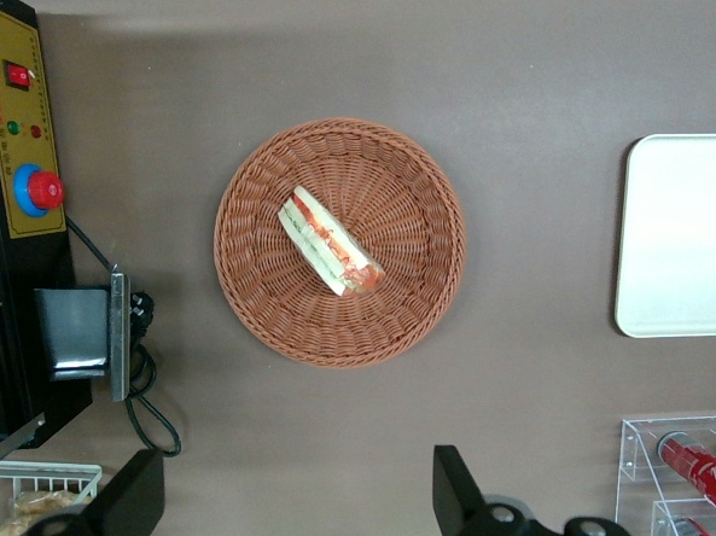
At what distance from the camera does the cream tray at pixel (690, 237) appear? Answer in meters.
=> 0.609 m
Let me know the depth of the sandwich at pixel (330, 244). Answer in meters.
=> 0.542 m
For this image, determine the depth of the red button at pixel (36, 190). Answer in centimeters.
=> 51.8 cm
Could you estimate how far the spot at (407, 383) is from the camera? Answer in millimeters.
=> 638 mm
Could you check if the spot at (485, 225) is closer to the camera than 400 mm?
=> No
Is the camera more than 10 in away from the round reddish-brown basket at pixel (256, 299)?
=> Yes
